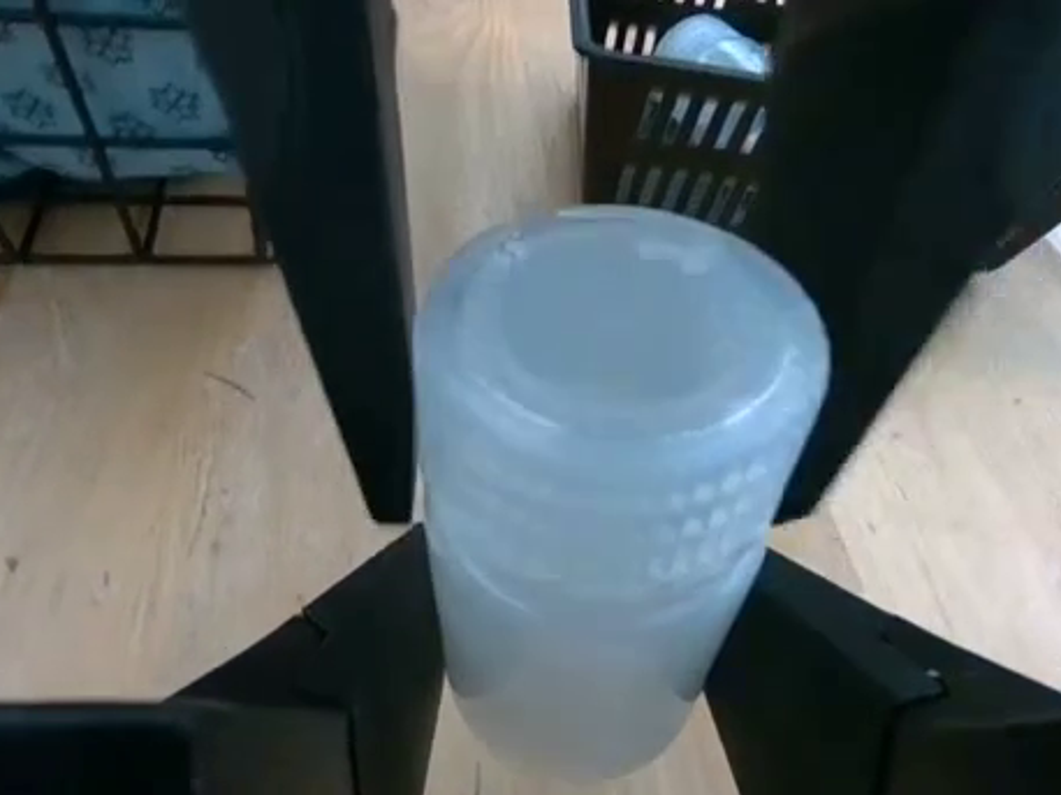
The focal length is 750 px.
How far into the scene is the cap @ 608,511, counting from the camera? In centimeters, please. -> about 5.7 cm
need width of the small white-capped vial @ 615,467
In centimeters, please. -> about 3.4 cm
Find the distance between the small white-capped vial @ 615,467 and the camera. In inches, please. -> about 2.1 in
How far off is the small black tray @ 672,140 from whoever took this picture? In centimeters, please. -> about 19.4 cm
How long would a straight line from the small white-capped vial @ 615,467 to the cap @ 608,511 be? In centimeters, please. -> about 0.4 cm
